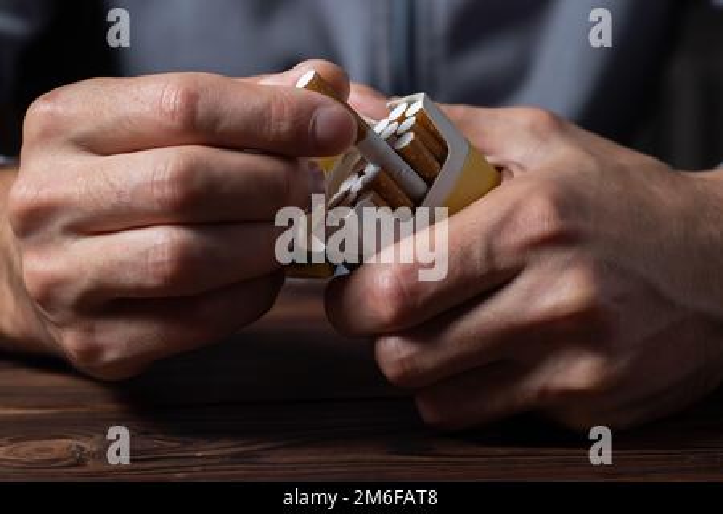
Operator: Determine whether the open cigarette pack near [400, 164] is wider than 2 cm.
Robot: Yes.
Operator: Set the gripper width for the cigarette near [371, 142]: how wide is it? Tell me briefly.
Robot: Close to 0.8 cm.
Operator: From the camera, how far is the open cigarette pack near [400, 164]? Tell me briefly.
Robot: 45.0 cm, roughly.
